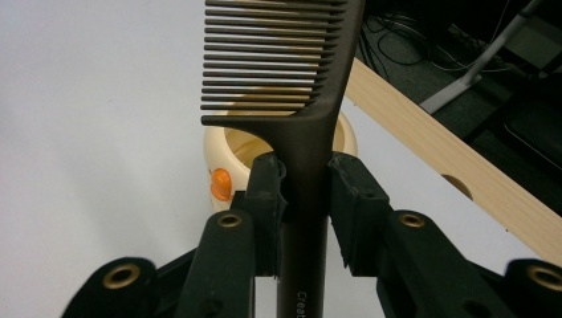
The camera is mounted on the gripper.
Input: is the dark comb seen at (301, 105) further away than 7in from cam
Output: nope
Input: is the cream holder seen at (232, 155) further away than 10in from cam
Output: nope
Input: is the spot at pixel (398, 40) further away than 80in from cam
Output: nope
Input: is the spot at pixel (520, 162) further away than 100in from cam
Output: nope
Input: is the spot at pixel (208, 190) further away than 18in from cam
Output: nope
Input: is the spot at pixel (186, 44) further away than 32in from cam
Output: nope
